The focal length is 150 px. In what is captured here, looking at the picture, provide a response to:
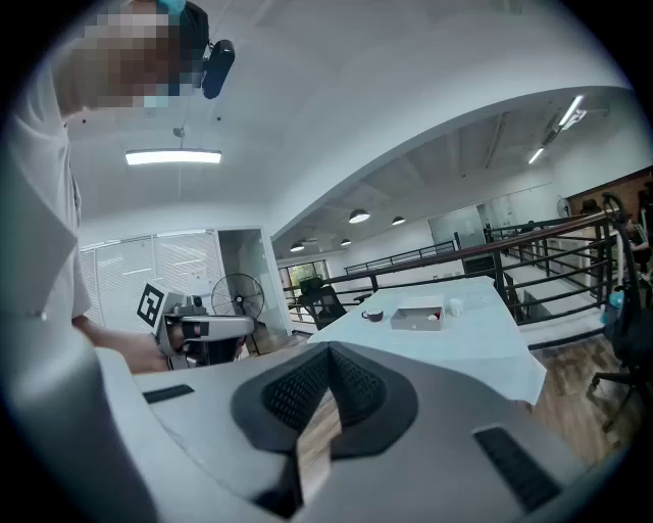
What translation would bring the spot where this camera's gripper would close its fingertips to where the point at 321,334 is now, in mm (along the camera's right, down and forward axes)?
(-32, 380, 793)

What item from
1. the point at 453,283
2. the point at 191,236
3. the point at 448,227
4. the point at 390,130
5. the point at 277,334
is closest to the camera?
the point at 453,283

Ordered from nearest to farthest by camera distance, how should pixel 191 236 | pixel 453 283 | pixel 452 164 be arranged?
pixel 453 283 → pixel 191 236 → pixel 452 164

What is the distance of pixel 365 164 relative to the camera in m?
1.554

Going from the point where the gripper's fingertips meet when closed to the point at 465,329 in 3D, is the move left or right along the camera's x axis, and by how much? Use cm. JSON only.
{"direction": "right", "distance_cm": 57.7}

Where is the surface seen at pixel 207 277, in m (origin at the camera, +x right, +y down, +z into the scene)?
(-2.011, 0.215, 2.175)

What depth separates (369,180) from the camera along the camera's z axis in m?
4.482

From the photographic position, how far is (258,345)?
2.779m

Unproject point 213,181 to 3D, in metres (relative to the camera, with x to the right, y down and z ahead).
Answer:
(-2.328, -1.690, 2.475)

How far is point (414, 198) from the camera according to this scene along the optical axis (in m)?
5.666

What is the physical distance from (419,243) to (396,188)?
2.481m

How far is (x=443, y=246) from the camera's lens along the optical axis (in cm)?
551.6

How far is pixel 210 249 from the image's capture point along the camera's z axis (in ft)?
7.576

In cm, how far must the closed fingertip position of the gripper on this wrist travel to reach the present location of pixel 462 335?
68.1

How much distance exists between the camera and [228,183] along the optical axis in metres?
2.674

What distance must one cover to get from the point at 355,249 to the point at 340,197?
306.9cm

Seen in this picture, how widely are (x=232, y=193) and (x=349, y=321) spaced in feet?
10.810

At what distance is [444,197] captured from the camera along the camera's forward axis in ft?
16.442

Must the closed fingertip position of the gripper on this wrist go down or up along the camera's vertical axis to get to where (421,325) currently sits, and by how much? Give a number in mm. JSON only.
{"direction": "down", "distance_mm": 222}

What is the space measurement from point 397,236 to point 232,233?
20.222 ft

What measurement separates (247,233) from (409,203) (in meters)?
6.207

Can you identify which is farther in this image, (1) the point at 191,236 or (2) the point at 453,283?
(1) the point at 191,236

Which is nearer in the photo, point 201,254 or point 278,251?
point 201,254

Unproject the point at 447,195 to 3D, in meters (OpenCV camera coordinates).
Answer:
(4.739, -2.739, 4.918)

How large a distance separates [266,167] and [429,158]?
464.9 cm

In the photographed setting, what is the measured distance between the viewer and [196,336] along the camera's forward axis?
160 millimetres
